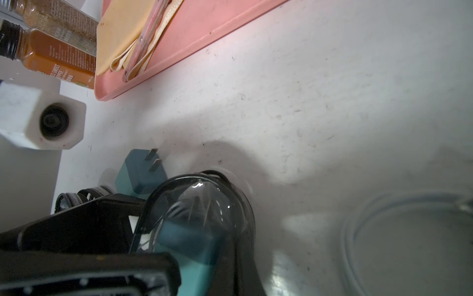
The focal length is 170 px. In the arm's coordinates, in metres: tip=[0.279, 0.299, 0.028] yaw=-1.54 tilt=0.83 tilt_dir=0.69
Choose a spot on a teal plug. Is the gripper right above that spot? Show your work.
Teal plug: pixel (142, 174)
Where the gripper would land: (251, 231)
Offset right in the image ≈ -0.100 m
Offset up in the image ≈ 0.034 m
Image right, in the arm's axes = (cos(yaw), sin(yaw)) = (cos(-1.54), sin(-1.54)) = (0.031, -1.000)
Image up, in the arm's axes = (-sin(yaw), cos(yaw)) = (1.000, 0.031)
Move = offset right × image right + offset up × image up = -0.100 × (0.031, -1.000) + 0.034 × (1.000, 0.031) = (0.031, 0.101) m
Target = tip + move = (0.279, 0.299) + (0.031, 0.101) = (0.310, 0.400) m
Length of the move = √(0.031² + 0.101²) = 0.106 m
Lined up (within 0.02 m)? 0.106 ≥ 0.02, so no
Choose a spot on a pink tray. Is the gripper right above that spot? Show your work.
Pink tray: pixel (214, 17)
Where the gripper would land: (251, 231)
Offset right in the image ≈ -0.031 m
Offset up in the image ≈ 0.162 m
Image right, in the arm's axes = (cos(yaw), sin(yaw)) = (cos(-1.54), sin(-1.54)) = (0.031, -1.000)
Image up, in the arm's axes = (-sin(yaw), cos(yaw)) = (1.000, 0.031)
Move = offset right × image right + offset up × image up = -0.031 × (0.031, -1.000) + 0.162 × (1.000, 0.031) = (0.161, 0.036) m
Target = tip + move = (0.279, 0.299) + (0.161, 0.036) = (0.440, 0.335) m
Length of the move = √(0.161² + 0.036²) = 0.165 m
Lined up (within 0.02 m)? 0.165 ≥ 0.02, so no
